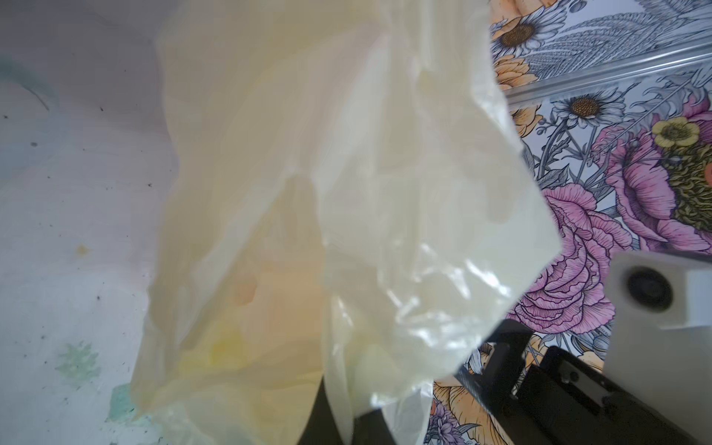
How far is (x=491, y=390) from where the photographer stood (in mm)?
184

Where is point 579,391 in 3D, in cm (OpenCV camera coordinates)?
(14.7, 10.4, 15.8)

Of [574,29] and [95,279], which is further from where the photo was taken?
[574,29]

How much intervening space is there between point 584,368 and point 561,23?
0.538m

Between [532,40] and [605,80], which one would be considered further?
[605,80]

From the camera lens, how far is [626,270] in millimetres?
137

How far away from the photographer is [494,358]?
0.614 ft

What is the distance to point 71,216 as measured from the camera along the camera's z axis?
0.198 meters

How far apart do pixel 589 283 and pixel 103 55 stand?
2.865 feet

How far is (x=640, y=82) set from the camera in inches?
20.79

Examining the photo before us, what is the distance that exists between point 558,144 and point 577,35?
221 mm

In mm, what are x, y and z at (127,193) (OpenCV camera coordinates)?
(-199, -17, 226)

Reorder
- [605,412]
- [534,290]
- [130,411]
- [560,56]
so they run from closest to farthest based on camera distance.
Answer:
[605,412] → [130,411] → [560,56] → [534,290]

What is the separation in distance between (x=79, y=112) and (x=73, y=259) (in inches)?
4.38

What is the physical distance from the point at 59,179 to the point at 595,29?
0.774 meters

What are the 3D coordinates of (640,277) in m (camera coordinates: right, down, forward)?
(0.156, 0.032, 0.133)

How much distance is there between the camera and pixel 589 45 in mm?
485

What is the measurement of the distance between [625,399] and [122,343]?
356mm

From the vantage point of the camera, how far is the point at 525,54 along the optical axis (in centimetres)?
51.3

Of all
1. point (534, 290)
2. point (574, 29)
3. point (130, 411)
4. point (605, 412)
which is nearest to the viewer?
point (605, 412)

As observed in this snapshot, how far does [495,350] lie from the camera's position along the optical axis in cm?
18.9

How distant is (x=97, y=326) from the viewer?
0.683 ft
